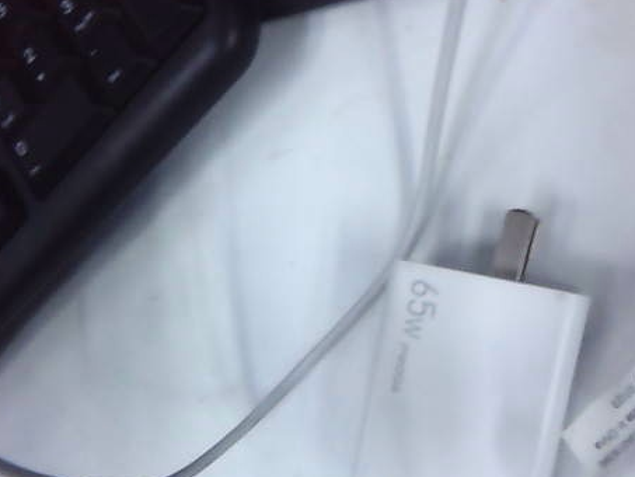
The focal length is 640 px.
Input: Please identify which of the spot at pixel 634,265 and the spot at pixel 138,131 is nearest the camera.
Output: the spot at pixel 634,265
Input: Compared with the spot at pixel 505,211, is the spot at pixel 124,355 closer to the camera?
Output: no
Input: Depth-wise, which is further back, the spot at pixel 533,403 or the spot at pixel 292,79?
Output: the spot at pixel 292,79
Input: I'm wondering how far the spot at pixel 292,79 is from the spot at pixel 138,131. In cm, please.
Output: around 4.9 cm
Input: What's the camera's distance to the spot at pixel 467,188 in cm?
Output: around 17.3 cm
